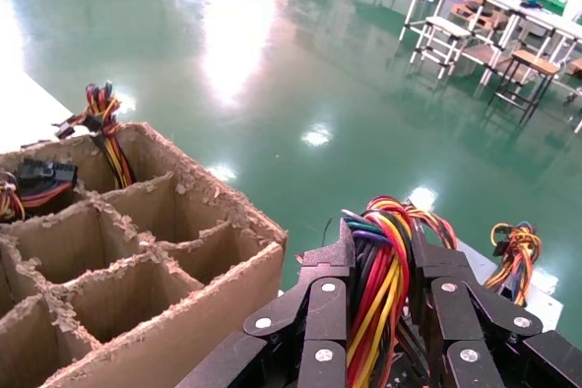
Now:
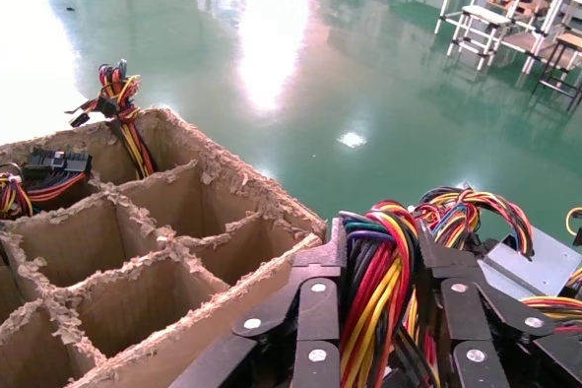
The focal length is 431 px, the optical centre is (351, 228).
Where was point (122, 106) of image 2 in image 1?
[106, 122]
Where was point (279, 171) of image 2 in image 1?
[241, 171]
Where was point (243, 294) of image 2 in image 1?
[216, 293]
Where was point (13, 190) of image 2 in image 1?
[8, 197]
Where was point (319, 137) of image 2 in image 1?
[283, 136]
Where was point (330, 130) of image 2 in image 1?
[294, 130]
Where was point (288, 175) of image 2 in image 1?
[250, 175]
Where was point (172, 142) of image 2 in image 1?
[150, 154]
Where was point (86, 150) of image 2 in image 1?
[71, 160]
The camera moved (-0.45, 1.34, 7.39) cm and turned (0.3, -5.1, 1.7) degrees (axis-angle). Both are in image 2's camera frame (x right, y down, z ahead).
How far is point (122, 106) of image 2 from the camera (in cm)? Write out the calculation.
In image 1: (106, 122)
Lens distortion: small
With the camera's turn undone = (106, 122) rotated by (-0.3, 5.1, -1.7) degrees = (152, 135)
Shift in x = 152 - 122 = 30 px
Pixels from centre = 152 - 351 = -199 px
Depth = (focal length * move right - pixels from centre * move ahead) / shift = (431 * (-0.45) - (-199) * 7.39) / 30 = (-193.95 - (-1470.61)) / 30 = 1276.66 / 30 = 42.6 cm
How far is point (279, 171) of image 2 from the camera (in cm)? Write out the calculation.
In image 1: (241, 171)
Lens distortion: small
With the camera's turn undone = (241, 171) rotated by (-0.3, 5.1, -1.7) degrees = (280, 177)
Shift in y = 177 - 171 = 6 px, too small to triangulate
Estimated depth ≈ 219.2 cm
